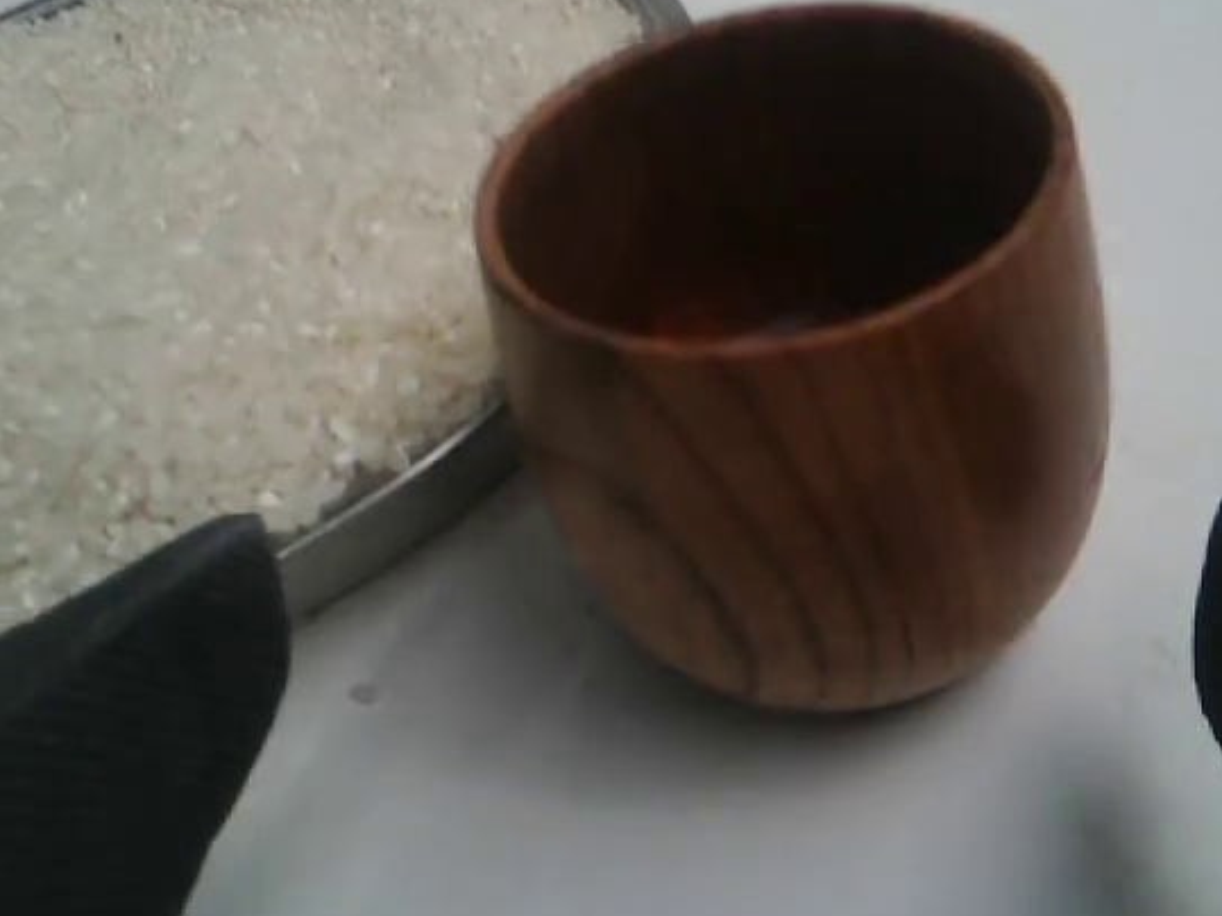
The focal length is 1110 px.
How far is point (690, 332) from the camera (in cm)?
17.4
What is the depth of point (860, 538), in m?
0.124
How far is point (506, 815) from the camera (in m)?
0.156
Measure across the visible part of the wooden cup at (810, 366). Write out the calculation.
Physical size ≈ 9.3 cm
Edge pixels: (741, 17), (878, 704)
Apparent size = √((878 − 741)² + (704 − 17)²) = 701 px
